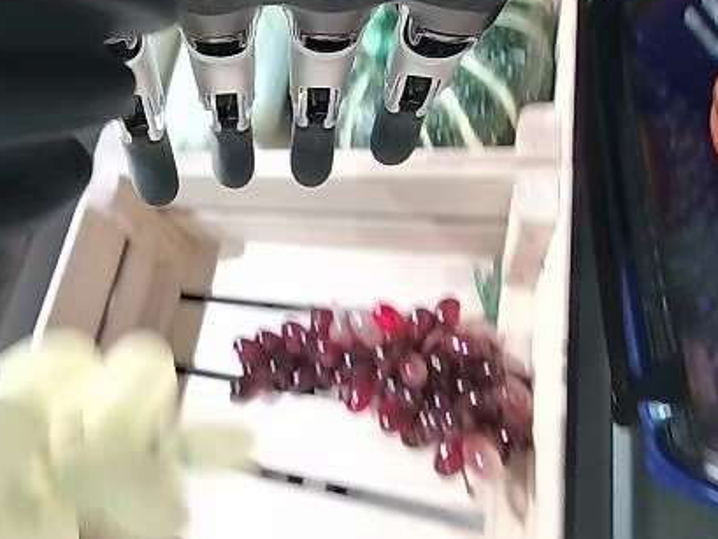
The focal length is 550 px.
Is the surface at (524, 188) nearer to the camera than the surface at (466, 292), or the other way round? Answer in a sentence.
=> The surface at (524, 188) sits closer.
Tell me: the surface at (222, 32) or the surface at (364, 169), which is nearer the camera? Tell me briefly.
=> The surface at (222, 32), it seems.
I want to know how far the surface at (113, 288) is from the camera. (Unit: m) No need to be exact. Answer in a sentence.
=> That's 0.44 meters.
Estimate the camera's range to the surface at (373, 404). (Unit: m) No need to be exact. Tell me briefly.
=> About 0.41 meters.
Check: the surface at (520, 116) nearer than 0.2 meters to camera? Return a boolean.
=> false
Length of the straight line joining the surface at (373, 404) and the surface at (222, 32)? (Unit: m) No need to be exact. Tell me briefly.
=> 0.33 meters or so.
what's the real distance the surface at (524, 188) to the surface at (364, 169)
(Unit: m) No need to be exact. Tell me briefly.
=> Approximately 0.10 meters.
